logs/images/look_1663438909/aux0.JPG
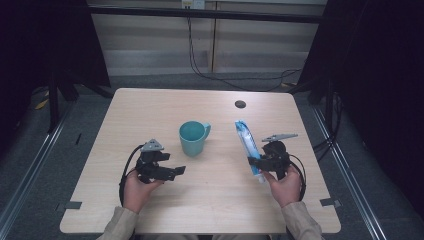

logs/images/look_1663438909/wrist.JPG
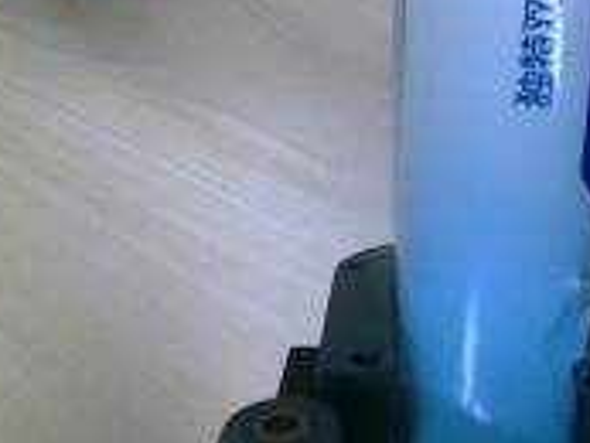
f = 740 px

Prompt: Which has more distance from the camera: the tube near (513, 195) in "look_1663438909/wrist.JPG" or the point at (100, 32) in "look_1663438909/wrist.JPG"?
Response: the point at (100, 32) in "look_1663438909/wrist.JPG"

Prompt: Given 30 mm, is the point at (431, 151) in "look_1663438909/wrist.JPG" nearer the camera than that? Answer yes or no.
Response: no

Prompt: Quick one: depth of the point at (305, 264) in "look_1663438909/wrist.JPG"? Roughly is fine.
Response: 188 mm

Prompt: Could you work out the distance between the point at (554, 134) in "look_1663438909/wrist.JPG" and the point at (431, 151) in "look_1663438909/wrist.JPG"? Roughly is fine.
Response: 12 mm

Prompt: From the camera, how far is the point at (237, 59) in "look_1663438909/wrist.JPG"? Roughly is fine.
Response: 223 mm

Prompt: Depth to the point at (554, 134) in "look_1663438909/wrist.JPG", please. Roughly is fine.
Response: 69 mm

